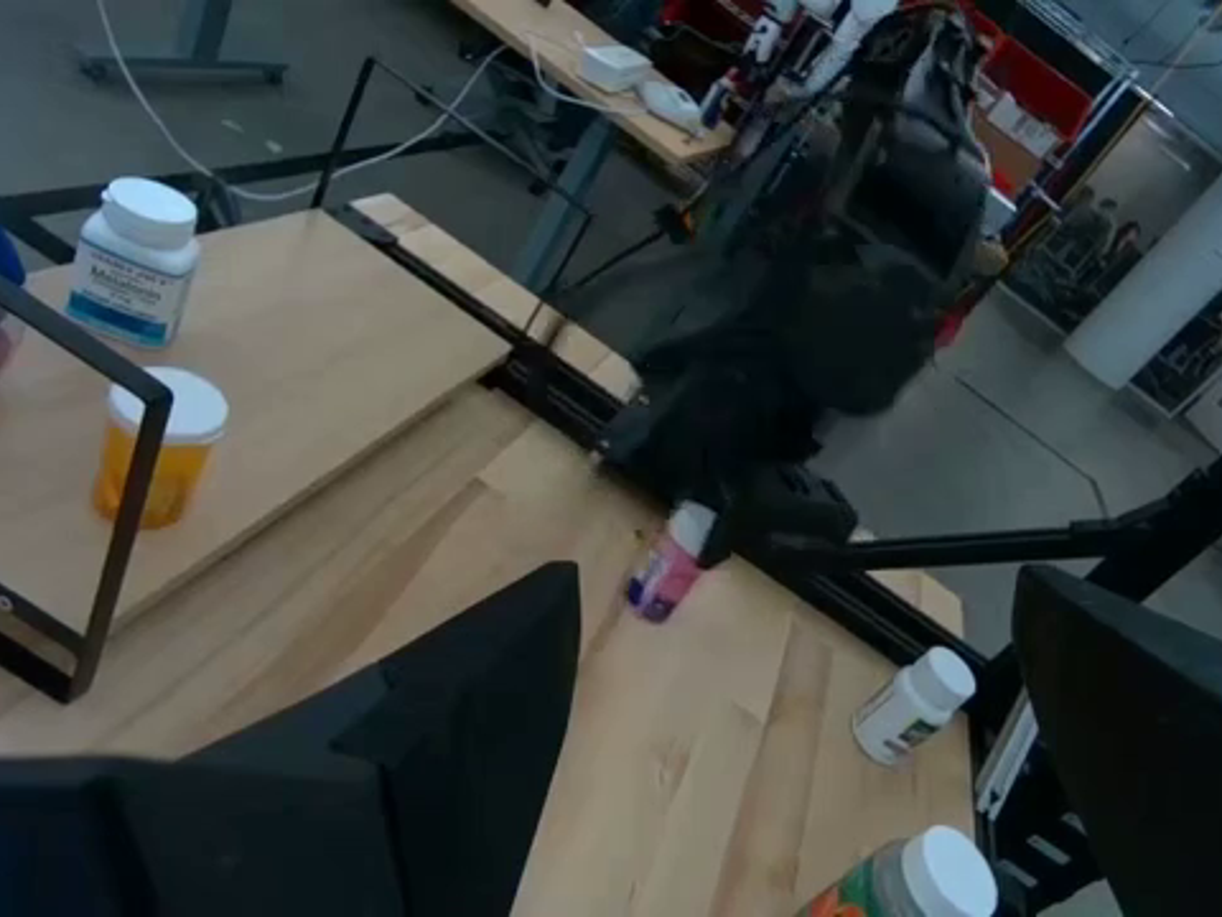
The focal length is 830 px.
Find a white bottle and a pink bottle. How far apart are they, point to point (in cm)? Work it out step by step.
White bottle: at (138, 245), depth ≈ 42.9 cm
Pink bottle: at (660, 584), depth ≈ 52.8 cm
Difference in the image plane ≈ 32.7 cm
Depth difference = 52.8 − 42.9 = 9.9 cm
Total distance = √(difference in the image plane² + depth difference²) = √(32.7² + 9.9²) = 34.2 cm
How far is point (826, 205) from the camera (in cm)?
41.2
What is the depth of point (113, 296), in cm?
44.1
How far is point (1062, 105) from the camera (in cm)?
332.8
